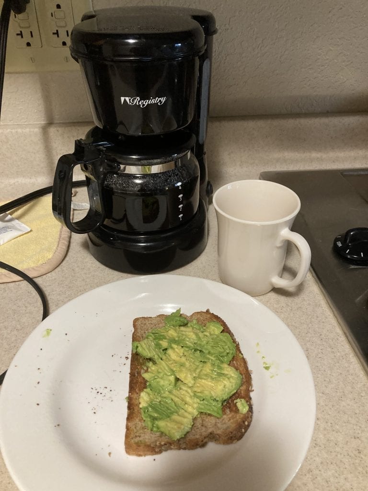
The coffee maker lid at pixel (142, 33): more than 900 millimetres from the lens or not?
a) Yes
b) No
b) No
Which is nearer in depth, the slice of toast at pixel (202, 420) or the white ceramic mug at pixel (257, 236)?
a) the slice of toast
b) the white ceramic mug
a) the slice of toast
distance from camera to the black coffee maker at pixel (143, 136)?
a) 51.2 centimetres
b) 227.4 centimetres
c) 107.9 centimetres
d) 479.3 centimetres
a) 51.2 centimetres
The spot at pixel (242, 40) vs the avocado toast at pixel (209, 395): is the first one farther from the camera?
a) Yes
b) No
a) Yes
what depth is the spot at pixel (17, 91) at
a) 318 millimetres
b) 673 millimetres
b) 673 millimetres
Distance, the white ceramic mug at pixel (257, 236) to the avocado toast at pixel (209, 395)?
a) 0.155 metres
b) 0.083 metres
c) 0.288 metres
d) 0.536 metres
a) 0.155 metres
